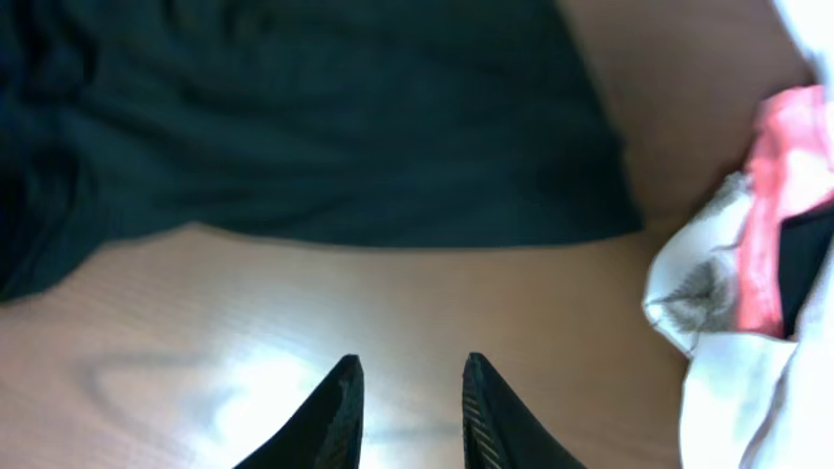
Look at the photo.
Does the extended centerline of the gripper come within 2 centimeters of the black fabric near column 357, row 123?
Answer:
No.
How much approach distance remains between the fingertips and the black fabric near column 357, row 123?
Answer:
About 268 millimeters.
